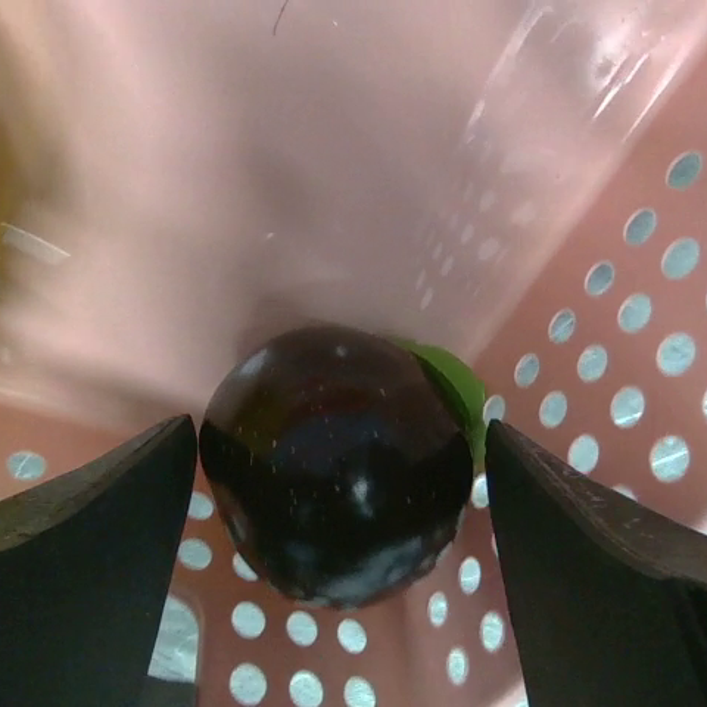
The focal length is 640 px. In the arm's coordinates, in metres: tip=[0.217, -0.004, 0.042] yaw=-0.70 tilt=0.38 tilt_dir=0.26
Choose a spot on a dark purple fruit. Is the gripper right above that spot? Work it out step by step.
Dark purple fruit: pixel (333, 445)
Spot straight below the gripper: (339, 432)
Error right in the image ≈ -0.004 m
Error up in the image ≈ 0.015 m, ignoring height (the point only appears below the landing spot because of the viewpoint)
Image right, in the arm's axes = (cos(yaw), sin(yaw)) = (cos(-0.70), sin(-0.70)) = (0.765, -0.644)
Image up, in the arm's axes = (-sin(yaw), cos(yaw)) = (0.644, 0.765)
Move = error right × image right + error up × image up = -0.004 × (0.765, -0.644) + 0.015 × (0.644, 0.765) = (0.007, 0.014) m
Goal = tip + move = (0.217, -0.004) + (0.007, 0.014) = (0.224, 0.010) m
Length of the move = √(0.007² + 0.014²) = 0.016 m
Lined up (within 0.02 m)? 0.016 < 0.02, so yes
